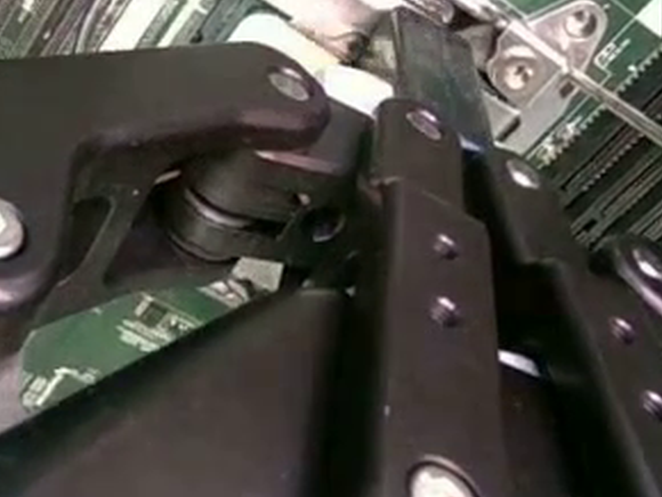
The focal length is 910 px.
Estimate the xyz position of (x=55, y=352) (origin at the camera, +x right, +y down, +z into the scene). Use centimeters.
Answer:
(-6.1, 2.3, 20.7)

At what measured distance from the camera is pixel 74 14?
0.153m

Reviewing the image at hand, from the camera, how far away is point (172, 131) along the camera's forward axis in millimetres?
94

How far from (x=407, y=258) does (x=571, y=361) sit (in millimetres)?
20

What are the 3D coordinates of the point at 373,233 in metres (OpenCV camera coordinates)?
(0.004, -0.002, 0.093)

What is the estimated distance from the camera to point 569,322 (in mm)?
95

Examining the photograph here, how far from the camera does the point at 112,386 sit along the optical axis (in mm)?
70

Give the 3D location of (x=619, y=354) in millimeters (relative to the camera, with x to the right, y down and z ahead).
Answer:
(29, 10, 91)

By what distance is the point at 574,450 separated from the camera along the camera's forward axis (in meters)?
0.086

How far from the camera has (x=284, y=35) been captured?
148 millimetres

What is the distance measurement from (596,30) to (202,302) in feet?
0.324

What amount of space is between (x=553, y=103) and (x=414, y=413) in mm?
105

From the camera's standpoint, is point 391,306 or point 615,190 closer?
point 391,306

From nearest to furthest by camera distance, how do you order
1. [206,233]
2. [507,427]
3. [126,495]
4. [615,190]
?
[126,495] < [507,427] < [206,233] < [615,190]

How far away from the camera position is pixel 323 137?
0.115 m

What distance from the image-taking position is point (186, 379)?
7.3 centimetres

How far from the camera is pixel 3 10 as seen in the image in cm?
15.2

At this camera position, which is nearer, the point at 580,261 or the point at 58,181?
the point at 58,181

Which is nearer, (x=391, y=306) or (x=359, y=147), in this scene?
(x=391, y=306)

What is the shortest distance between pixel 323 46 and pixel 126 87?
0.203 feet

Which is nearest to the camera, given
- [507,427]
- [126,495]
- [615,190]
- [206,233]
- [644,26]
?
[126,495]

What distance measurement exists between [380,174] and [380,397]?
0.126 feet
